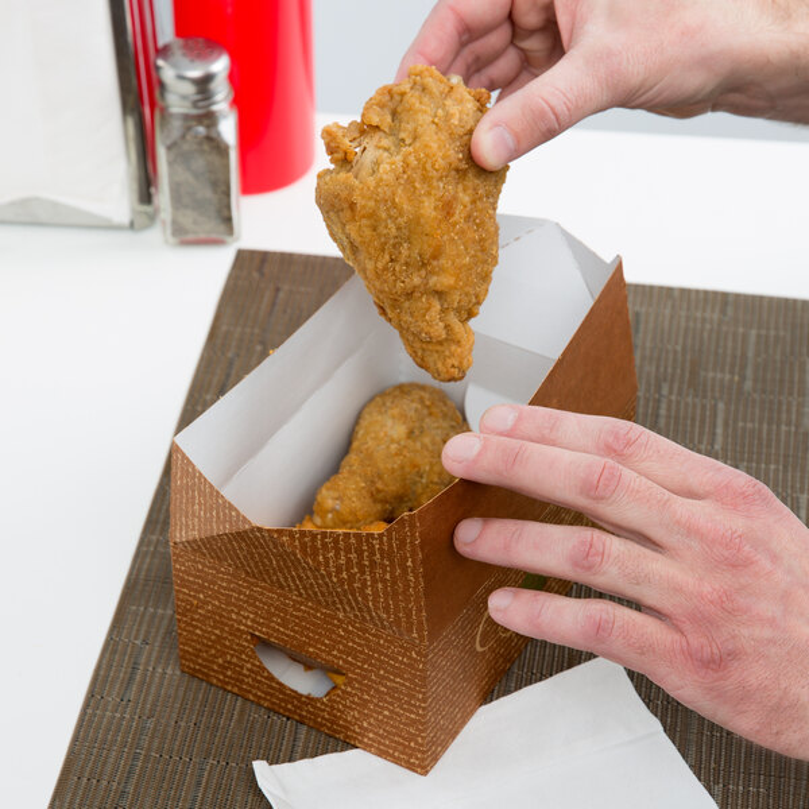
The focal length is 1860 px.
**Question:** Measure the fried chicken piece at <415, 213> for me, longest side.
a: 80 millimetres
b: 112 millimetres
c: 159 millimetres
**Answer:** b

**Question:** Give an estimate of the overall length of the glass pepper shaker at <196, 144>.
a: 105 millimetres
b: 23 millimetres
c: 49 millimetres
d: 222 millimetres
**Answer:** a

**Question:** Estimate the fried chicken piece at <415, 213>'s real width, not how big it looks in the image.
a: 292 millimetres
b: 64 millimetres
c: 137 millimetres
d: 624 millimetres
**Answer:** b

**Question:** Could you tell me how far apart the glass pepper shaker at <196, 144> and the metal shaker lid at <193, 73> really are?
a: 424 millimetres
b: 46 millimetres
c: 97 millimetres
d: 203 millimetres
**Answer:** b

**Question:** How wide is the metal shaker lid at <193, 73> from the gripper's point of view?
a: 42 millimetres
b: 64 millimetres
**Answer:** a

